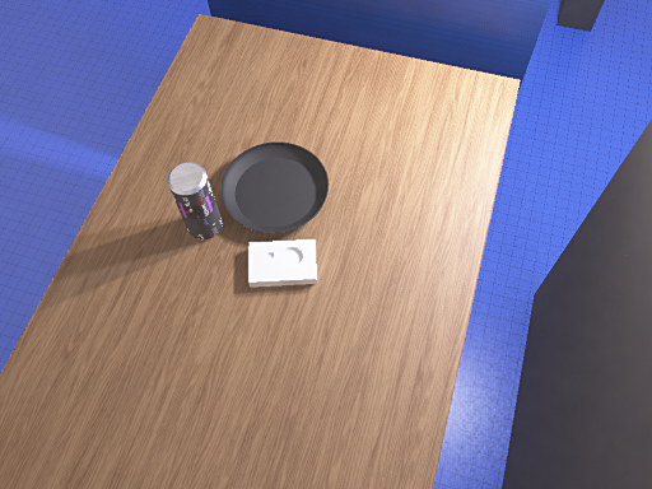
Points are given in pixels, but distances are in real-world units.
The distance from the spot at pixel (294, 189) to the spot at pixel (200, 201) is 17.8 cm.
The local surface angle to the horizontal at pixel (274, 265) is 2°.
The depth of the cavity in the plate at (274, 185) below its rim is 1.7 cm.
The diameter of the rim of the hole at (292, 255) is 3.2 cm.
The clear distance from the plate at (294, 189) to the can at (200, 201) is 1.1 cm.
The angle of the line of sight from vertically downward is 28°.
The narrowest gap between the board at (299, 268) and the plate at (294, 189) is 1.3 cm.
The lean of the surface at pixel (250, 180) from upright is 90°.
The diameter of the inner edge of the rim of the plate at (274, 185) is 16.3 cm.
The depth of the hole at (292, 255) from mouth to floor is 0.5 cm.
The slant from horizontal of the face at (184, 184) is 1°.
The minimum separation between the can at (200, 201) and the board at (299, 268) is 5.4 cm.
